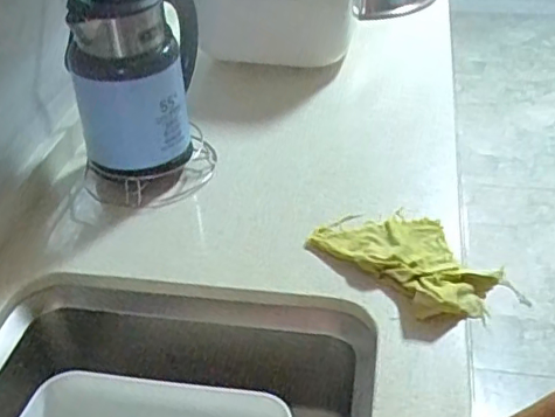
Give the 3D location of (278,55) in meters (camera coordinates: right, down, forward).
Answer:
(0.002, -0.303, 1.279)

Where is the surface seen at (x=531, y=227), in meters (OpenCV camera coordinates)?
(0.808, 0.060, 2.055)

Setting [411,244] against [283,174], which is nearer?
[411,244]

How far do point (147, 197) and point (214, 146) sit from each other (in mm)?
139

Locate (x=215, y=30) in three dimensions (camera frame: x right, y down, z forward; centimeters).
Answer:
(-11.8, -33.9, 123.4)

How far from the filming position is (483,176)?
7.588ft

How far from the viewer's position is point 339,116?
40.59 inches

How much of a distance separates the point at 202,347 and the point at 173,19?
44.9 centimetres

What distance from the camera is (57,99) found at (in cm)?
99.3

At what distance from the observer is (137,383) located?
2.491 feet

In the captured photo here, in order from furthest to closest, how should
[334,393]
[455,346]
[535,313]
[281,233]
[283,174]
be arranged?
[535,313] → [283,174] → [281,233] → [334,393] → [455,346]

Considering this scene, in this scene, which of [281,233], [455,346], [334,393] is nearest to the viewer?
[455,346]

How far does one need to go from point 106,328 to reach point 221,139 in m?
0.350

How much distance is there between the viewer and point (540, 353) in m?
1.708

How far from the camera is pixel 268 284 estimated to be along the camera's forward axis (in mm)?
791

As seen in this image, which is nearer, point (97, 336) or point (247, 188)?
point (97, 336)

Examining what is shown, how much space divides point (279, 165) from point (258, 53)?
40.0cm

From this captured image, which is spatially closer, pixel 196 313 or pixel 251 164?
pixel 196 313

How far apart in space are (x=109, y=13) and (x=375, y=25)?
72.0 centimetres

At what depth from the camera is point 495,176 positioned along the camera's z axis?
2331 mm

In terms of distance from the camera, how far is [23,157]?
92.8cm

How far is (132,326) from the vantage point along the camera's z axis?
2.675 feet

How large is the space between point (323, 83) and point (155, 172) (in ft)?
1.267
